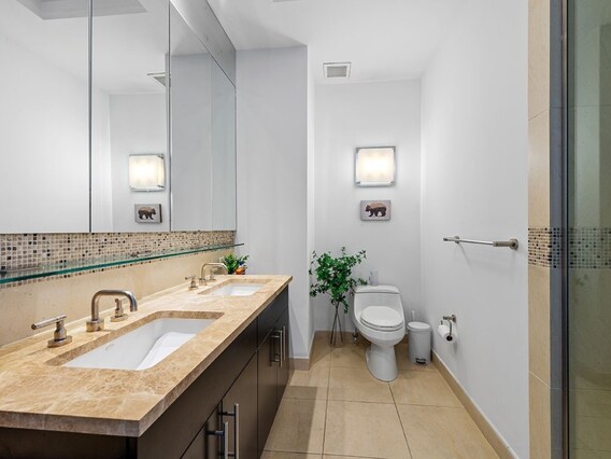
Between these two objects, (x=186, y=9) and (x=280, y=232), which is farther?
(x=280, y=232)

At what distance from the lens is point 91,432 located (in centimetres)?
57

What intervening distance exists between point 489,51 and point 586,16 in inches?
23.3

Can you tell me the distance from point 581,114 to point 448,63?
1415 mm

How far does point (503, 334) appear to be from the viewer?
4.97ft

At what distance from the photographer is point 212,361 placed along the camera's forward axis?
0.90 meters

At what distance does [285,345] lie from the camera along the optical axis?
211 centimetres

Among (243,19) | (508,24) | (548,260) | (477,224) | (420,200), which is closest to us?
(548,260)

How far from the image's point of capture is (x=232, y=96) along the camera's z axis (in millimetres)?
2555

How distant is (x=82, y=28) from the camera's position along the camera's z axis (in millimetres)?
1142

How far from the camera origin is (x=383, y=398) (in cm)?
210

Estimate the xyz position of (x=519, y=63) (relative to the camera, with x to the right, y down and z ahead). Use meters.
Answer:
(1.01, -0.78, 1.39)

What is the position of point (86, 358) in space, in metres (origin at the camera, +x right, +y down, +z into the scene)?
(-0.68, 0.40, 0.93)

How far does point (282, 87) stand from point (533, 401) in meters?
2.62

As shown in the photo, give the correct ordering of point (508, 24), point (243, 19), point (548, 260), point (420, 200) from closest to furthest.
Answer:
1. point (548, 260)
2. point (508, 24)
3. point (243, 19)
4. point (420, 200)

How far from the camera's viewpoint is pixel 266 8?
2105 mm

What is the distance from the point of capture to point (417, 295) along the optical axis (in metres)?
3.04

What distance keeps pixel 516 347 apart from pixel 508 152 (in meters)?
0.96

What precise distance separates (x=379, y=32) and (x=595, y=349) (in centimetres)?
238

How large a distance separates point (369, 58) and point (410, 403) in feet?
9.20

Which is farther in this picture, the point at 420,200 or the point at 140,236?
the point at 420,200

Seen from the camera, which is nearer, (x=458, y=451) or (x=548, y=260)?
(x=548, y=260)

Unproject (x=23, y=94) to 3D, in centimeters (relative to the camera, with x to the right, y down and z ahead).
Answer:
(-86, -41, 92)
